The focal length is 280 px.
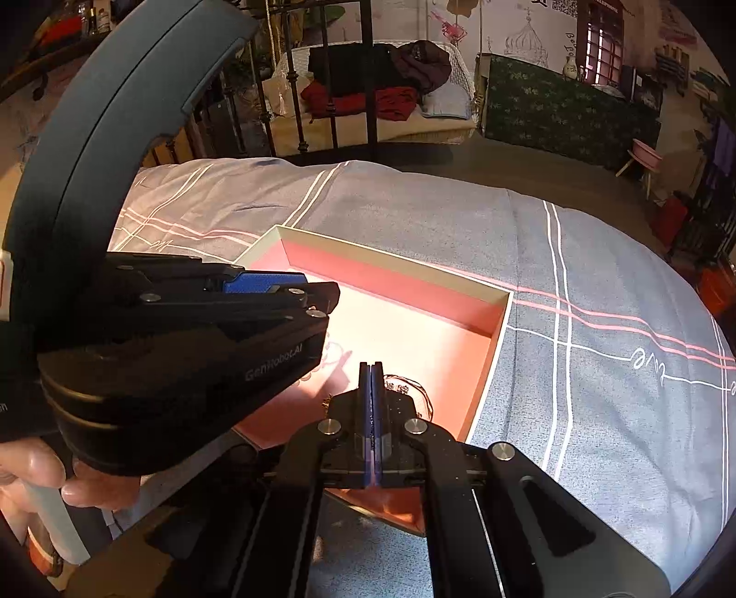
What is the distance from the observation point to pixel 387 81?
3.803 feet

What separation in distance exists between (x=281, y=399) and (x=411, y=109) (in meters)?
1.426

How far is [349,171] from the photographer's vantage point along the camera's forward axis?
1.243 ft

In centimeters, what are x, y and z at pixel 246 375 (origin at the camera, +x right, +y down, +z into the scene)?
(-2.9, 1.9, 6.2)

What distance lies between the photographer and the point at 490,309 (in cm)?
18.4

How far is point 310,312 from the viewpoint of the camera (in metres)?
0.094

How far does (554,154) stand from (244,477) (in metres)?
2.677

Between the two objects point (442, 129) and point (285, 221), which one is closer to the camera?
point (285, 221)

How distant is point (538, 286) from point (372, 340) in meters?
0.165

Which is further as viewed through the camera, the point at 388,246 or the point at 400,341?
the point at 388,246

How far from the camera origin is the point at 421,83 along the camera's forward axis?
1.152 metres

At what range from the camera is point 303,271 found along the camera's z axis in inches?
10.29

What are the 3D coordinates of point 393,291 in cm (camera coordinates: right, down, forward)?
(2.1, -0.5, 22.2)

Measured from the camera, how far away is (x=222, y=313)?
0.229ft

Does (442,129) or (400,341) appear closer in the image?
(400,341)

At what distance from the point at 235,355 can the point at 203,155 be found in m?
1.244

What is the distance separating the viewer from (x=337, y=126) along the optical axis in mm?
1170
